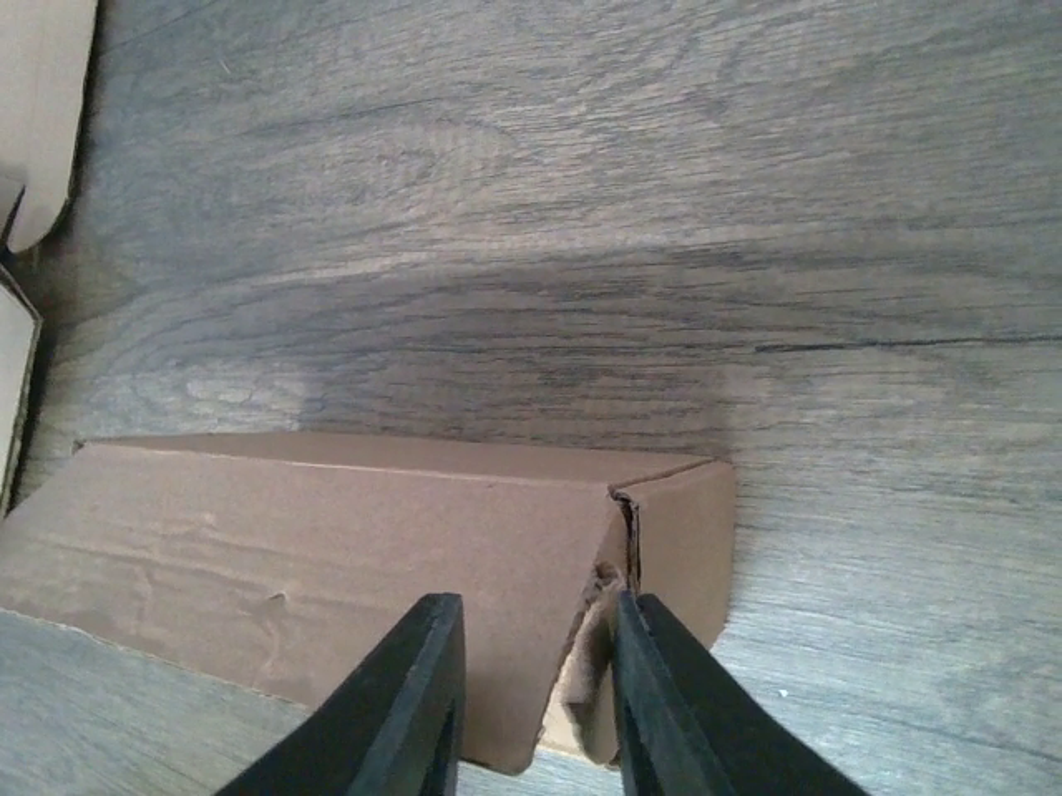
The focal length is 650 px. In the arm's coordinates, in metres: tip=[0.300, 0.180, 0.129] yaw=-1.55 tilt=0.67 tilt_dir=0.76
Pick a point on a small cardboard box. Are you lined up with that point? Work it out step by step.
Small cardboard box: at (256, 559)
Going straight down, the gripper lands at: (552, 623)
Offset right in the picture: about -0.070 m
Offset up in the picture: about 0.002 m
Picture right, in the arm's axes = (cos(yaw), sin(yaw)) = (cos(-1.55), sin(-1.55)) = (0.021, -1.000)
Picture up, in the arm's axes = (-sin(yaw), cos(yaw)) = (1.000, 0.021)
Move = offset right * picture right + offset up * picture up = -0.070 * (0.021, -1.000) + 0.002 * (1.000, 0.021) = (0.001, 0.070) m
Goal = tip + move = (0.300, 0.180) + (0.001, 0.070) = (0.301, 0.250) m
Length of the move = sqrt(0.001^2 + 0.070^2) = 0.070 m
Lined up (within 0.02 m)? 0.070 >= 0.02, so no
